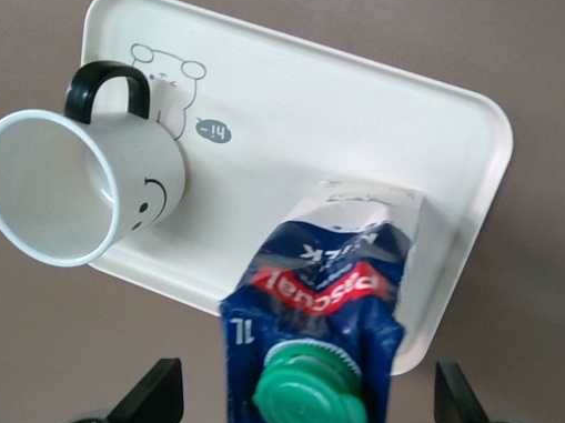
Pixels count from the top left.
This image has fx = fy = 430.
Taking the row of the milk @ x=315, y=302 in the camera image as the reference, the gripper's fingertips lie below it.
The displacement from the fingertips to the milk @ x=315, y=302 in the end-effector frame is 0.001 m to the right, 0.029 m up and 0.003 m back.
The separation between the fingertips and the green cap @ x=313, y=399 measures 0.041 m.
